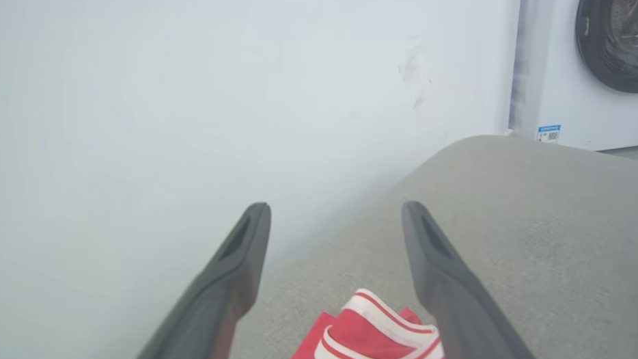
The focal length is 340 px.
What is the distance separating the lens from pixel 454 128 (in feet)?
2.97

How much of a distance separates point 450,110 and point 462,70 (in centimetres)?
10.9

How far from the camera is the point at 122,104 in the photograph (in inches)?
16.60

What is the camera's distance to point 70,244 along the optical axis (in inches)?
16.70

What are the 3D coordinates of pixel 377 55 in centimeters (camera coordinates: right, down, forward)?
(11.6, -24.5, 65.7)

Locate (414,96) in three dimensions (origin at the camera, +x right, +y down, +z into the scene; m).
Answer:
(0.221, -0.194, 0.761)

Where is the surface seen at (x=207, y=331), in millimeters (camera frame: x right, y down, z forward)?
(-22, 30, 66)

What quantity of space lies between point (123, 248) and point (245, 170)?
19.8 centimetres

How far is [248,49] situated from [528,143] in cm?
50.7

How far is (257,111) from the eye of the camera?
20.92 inches

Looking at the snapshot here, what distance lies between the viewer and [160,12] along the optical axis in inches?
16.52

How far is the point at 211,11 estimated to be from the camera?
455 millimetres

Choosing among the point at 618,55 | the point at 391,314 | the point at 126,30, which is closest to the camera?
the point at 391,314

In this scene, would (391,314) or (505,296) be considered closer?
(391,314)

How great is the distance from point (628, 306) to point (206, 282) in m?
0.39

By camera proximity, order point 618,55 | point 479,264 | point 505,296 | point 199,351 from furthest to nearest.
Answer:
point 618,55, point 479,264, point 505,296, point 199,351

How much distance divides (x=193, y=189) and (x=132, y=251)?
116 millimetres

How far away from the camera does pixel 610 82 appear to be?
0.97 meters

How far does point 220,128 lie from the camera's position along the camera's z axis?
19.77 inches

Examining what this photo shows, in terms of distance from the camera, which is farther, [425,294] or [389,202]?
[389,202]

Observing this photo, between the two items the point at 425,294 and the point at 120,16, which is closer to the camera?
the point at 425,294

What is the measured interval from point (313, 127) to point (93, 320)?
0.43 meters

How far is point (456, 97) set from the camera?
0.87 meters
